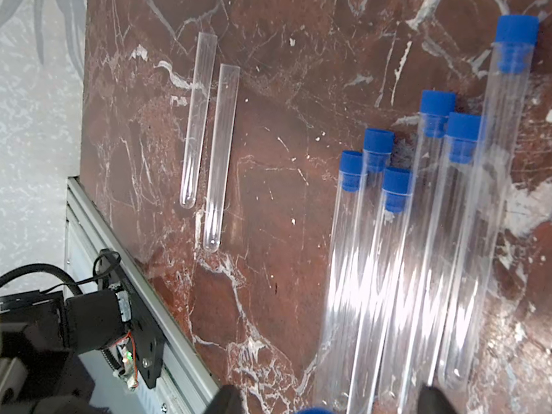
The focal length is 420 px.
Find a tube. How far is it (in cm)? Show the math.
Position in the image: (205, 45)
Edges: (184, 207), (208, 33)
Apparent span = sqrt((208 - 184)^2 + (207 - 33)^2) = 176 px
Actual span: about 15.4 cm
Distance from the camera = focal length * actual span / apparent span = 420 * 15.4 / 176 = 36.8 cm
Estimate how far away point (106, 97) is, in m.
0.562
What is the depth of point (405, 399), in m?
0.223
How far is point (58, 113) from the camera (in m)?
0.683
